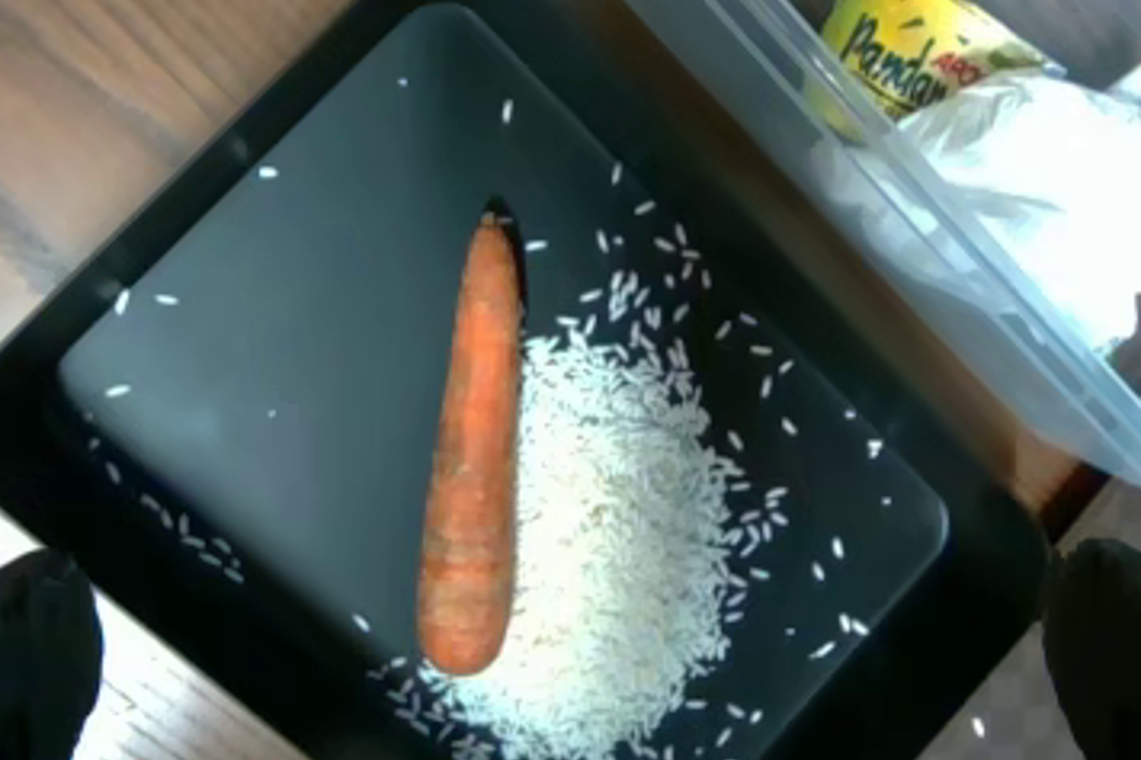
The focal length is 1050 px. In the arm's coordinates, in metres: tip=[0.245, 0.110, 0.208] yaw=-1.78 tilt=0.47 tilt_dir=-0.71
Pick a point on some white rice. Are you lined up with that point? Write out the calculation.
White rice: pixel (604, 521)
Spot straight below the gripper: (387, 311)
Offset right in the image ~ 0.067 m
Offset up in the image ~ -0.068 m
Image right, in the arm's axes = (cos(yaw), sin(yaw)) = (cos(-1.78), sin(-1.78)) = (-0.208, -0.978)
Image up, in the arm's axes = (-sin(yaw), cos(yaw)) = (0.978, -0.208)
Move = offset right * image right + offset up * image up = 0.067 * (-0.208, -0.978) + (-0.068) * (0.978, -0.208) = (-0.080, -0.051) m
Goal = tip + move = (0.245, 0.110) + (-0.080, -0.051) = (0.165, 0.059) m
Length of the move = sqrt((-0.080)**2 + (-0.051)**2) = 0.095 m
Lined up (within 0.02 m)? 0.095 >= 0.02, so no
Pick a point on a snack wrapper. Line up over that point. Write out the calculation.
Snack wrapper: pixel (911, 46)
Spot straight below the gripper: (387, 311)
Offset right in the image ~ 0.162 m
Offset up in the image ~ 0.081 m
Image right, in the arm's axes = (cos(yaw), sin(yaw)) = (cos(-1.78), sin(-1.78)) = (-0.208, -0.978)
Image up, in the arm's axes = (-sin(yaw), cos(yaw)) = (0.978, -0.208)
Move = offset right * image right + offset up * image up = 0.162 * (-0.208, -0.978) + 0.081 * (0.978, -0.208) = (0.046, -0.175) m
Goal = tip + move = (0.245, 0.110) + (0.046, -0.175) = (0.291, -0.065) m
Length of the move = sqrt(0.046**2 + (-0.175)**2) = 0.181 m
Lined up before the move (within 0.02 m)? 0.181 >= 0.02, so no
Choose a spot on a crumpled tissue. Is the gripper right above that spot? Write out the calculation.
Crumpled tissue: pixel (1068, 203)
Spot straight below the gripper: (387, 311)
Offset right in the image ~ 0.191 m
Offset up in the image ~ 0.032 m
Image right, in the arm's axes = (cos(yaw), sin(yaw)) = (cos(-1.78), sin(-1.78)) = (-0.208, -0.978)
Image up, in the arm's axes = (-sin(yaw), cos(yaw)) = (0.978, -0.208)
Move = offset right * image right + offset up * image up = 0.191 * (-0.208, -0.978) + 0.032 * (0.978, -0.208) = (-0.008, -0.193) m
Goal = tip + move = (0.245, 0.110) + (-0.008, -0.193) = (0.237, -0.083) m
Length of the move = sqrt((-0.008)**2 + (-0.193)**2) = 0.193 m
Lined up (within 0.02 m)? 0.193 >= 0.02, so no
